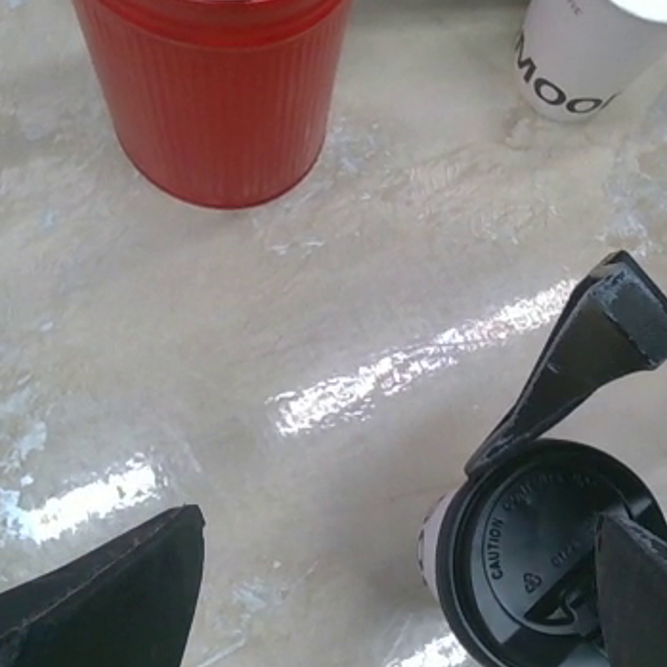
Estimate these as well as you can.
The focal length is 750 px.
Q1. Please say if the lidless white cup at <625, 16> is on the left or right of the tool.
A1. right

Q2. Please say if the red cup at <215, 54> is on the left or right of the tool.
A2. left

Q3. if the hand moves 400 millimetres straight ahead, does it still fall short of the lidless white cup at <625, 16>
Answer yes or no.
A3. no

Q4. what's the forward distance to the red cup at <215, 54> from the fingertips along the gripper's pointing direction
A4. 17.5 centimetres

